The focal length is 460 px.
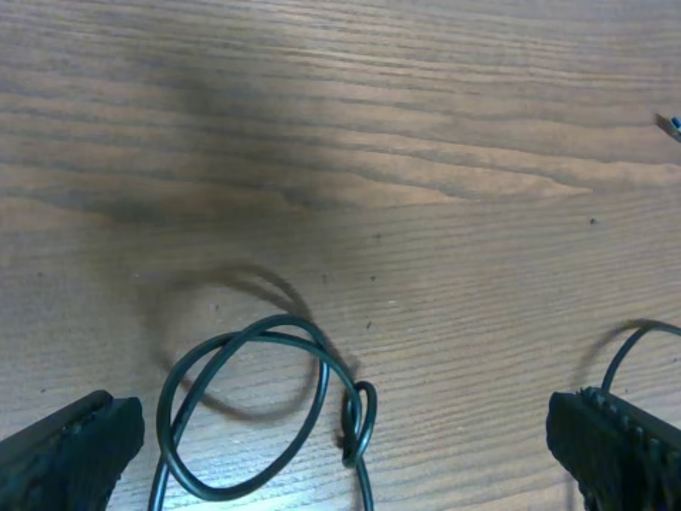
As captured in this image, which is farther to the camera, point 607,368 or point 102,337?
point 607,368

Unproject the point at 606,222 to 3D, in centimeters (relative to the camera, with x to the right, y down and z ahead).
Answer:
(17.8, -2.2, 30.3)

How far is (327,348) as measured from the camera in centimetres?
22.7

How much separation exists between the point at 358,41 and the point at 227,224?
0.443 ft

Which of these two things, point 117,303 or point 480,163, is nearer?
point 117,303

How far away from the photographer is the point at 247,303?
0.219 m

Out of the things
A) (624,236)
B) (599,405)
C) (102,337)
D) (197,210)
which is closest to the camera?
(599,405)

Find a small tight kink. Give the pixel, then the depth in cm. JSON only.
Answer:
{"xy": [361, 423], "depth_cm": 22.4}

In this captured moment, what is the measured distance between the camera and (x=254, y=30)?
0.814 ft

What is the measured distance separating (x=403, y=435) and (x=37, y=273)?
0.183 m

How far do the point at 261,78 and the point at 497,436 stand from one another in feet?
0.752

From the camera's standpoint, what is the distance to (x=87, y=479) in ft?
0.272

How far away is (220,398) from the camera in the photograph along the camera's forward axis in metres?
0.207

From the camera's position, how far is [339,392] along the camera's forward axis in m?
0.225

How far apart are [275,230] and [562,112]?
217 mm

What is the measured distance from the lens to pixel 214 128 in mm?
231

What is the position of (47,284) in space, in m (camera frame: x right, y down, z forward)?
(-0.123, 0.012, 0.194)

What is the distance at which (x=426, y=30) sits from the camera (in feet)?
0.938
